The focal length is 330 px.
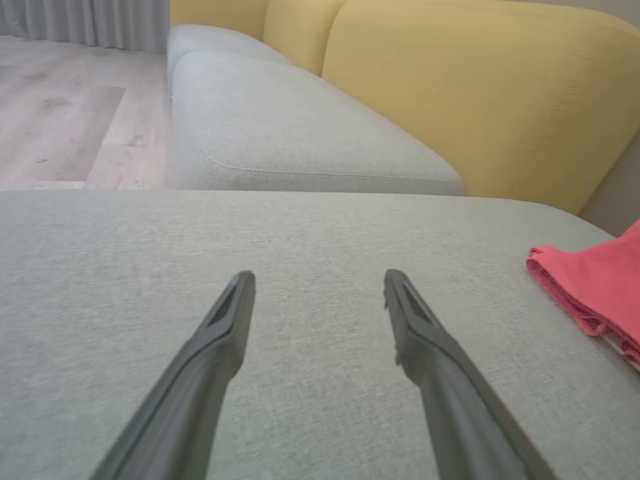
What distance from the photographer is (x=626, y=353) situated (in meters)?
0.234

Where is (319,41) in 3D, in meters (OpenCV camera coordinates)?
(-0.004, -0.894, 1.488)

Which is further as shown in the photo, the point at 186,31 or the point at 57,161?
the point at 186,31

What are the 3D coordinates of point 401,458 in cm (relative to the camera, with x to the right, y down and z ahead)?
(3.8, 10.1, 14.5)

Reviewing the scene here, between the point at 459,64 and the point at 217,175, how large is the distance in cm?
63.2

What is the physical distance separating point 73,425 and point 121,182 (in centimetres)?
105.6

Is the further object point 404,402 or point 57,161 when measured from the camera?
point 57,161

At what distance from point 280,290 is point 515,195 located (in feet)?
2.115

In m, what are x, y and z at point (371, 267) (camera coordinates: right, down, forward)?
(0.041, 0.022, 0.258)

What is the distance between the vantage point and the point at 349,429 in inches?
5.94

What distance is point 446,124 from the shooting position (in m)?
0.795

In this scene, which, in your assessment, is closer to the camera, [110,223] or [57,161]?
[110,223]

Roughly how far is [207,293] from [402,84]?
0.943 m

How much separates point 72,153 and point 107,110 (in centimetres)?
53.8

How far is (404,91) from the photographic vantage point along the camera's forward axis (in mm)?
946

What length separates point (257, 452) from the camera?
0.135m

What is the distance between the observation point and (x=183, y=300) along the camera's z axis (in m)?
0.194

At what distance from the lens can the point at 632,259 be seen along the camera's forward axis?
0.280m

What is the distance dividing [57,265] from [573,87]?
2.537 feet

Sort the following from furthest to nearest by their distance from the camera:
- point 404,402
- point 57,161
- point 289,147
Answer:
point 57,161
point 289,147
point 404,402

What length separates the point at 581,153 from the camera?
2.133ft

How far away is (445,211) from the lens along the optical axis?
0.412 metres

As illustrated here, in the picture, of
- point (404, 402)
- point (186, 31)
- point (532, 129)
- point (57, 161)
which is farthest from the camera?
point (186, 31)
